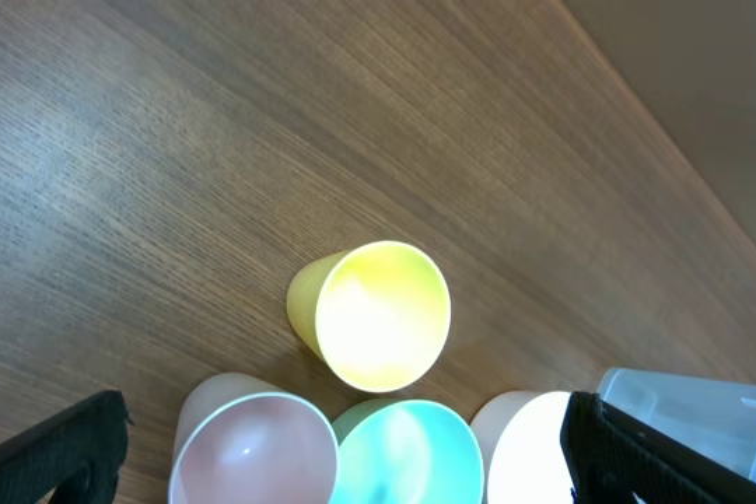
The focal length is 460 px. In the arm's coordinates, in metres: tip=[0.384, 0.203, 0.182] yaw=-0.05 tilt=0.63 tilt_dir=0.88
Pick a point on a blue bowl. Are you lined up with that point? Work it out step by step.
Blue bowl: at (409, 448)
Where the gripper would land if lowered vertically: (215, 318)
Error right in the picture ≈ 0.137 m
Error up in the picture ≈ -0.098 m
Picture right, in the arm's axes = (cos(yaw), sin(yaw)) = (cos(-0.05), sin(-0.05)) = (0.999, -0.050)
Picture up, in the arm's axes = (-sin(yaw), cos(yaw)) = (0.050, 0.999)
Move = error right × picture right + error up × picture up = 0.137 × (0.999, -0.050) + (-0.098) × (0.050, 0.999) = (0.132, -0.105) m
Target = tip + move = (0.384, 0.203) + (0.132, -0.105) = (0.516, 0.098) m
Length of the move = √(0.132² + (-0.105)²) = 0.169 m
Lined up (within 0.02 m)? 0.169 ≥ 0.02, so no
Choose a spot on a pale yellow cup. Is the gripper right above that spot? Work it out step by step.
Pale yellow cup: at (368, 305)
Where the gripper would land if lowered vertically: (215, 318)
Error right in the picture ≈ 0.097 m
Error up in the picture ≈ 0.007 m
Picture right, in the arm's axes = (cos(yaw), sin(yaw)) = (cos(-0.05), sin(-0.05)) = (0.999, -0.050)
Picture up, in the arm's axes = (-sin(yaw), cos(yaw)) = (0.050, 0.999)
Move = error right × picture right + error up × picture up = 0.097 × (0.999, -0.050) + 0.007 × (0.050, 0.999) = (0.097, 0.002) m
Target = tip + move = (0.384, 0.203) + (0.097, 0.002) = (0.481, 0.205) m
Length of the move = √(0.097² + 0.002²) = 0.097 m
Lined up (within 0.02 m)? 0.097 ≥ 0.02, so no
